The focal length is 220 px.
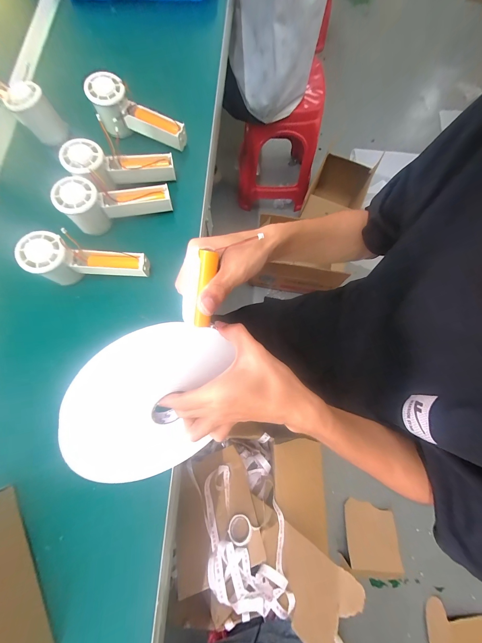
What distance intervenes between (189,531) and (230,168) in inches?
58.65

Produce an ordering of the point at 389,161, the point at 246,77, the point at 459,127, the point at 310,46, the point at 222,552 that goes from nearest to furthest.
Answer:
the point at 459,127
the point at 222,552
the point at 310,46
the point at 246,77
the point at 389,161

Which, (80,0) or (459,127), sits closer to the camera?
(459,127)

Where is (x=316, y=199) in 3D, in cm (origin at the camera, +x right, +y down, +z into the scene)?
(32.4, -52.0, 95.3)

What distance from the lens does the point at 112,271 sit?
0.32 m

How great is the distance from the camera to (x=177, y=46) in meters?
0.54

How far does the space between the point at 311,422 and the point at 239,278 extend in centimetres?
15.3

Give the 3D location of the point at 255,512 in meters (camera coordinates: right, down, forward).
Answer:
(0.035, 0.447, 0.524)

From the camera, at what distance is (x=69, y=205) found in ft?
0.98

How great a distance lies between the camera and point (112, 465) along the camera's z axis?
0.22m

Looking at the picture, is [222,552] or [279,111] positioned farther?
[279,111]

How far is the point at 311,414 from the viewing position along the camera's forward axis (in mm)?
211

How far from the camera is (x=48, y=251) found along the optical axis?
0.29 m

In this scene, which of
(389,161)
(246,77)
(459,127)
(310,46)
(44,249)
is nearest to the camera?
(459,127)

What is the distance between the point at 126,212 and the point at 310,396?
1.193 feet

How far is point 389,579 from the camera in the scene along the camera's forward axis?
859mm

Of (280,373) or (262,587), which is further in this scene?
(262,587)

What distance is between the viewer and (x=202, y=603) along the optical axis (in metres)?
0.53

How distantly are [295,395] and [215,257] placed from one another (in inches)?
5.83

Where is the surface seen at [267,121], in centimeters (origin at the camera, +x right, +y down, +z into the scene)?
(8.9, -67.2, 75.3)

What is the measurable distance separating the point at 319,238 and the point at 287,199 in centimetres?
98.6

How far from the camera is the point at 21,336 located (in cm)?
32.4

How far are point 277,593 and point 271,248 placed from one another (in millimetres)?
742
